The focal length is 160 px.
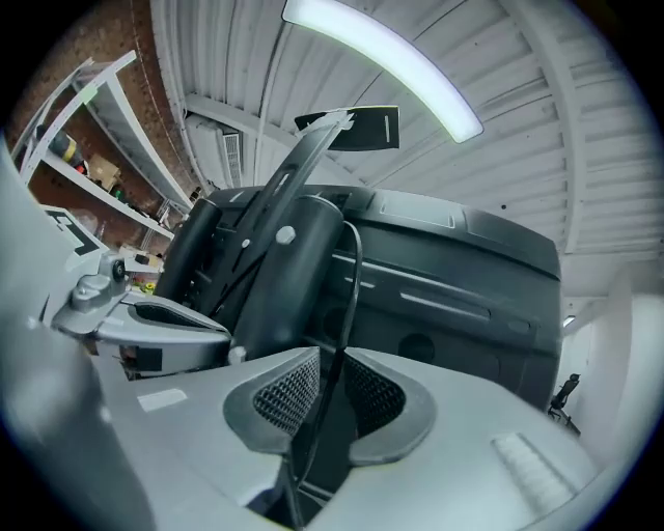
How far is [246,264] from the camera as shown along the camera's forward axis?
176mm

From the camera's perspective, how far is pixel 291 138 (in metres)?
1.264

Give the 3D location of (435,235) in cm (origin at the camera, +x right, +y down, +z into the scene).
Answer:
(15.8, -4.8, 21.3)

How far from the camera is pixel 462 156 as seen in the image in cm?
88.8

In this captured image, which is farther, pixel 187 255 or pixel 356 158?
pixel 356 158

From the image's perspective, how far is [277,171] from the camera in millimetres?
222

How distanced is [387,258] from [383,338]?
0.360ft

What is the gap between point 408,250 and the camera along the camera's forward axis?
0.217m

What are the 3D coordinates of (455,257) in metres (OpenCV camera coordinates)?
(0.178, -0.013, 0.192)

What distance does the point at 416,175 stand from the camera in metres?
1.300

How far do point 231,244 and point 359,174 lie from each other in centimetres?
177.2

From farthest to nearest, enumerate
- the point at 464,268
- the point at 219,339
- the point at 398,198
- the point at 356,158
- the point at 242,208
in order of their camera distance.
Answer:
the point at 356,158
the point at 242,208
the point at 398,198
the point at 464,268
the point at 219,339

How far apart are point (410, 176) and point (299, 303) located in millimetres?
1732

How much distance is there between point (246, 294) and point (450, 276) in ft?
0.856

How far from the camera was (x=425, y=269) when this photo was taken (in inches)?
7.83

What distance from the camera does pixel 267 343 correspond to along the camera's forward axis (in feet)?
0.364

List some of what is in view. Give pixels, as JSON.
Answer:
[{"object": "cable", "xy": [358, 272]}]

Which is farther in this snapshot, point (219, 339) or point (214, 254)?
point (214, 254)
